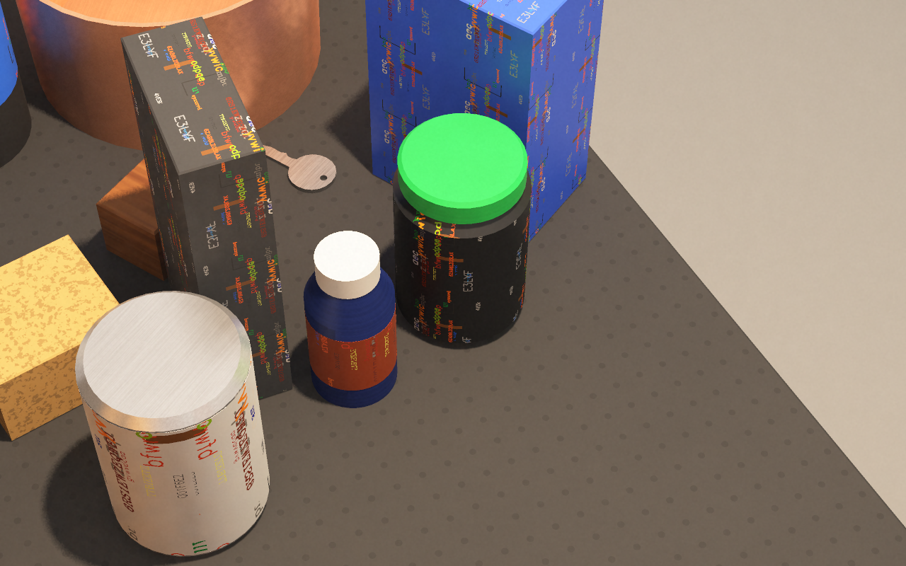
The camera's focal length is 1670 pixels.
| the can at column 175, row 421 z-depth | 69 centimeters |
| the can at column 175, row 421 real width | 7 centimeters |
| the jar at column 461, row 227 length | 12 centimeters |
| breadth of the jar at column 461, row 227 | 6 centimeters |
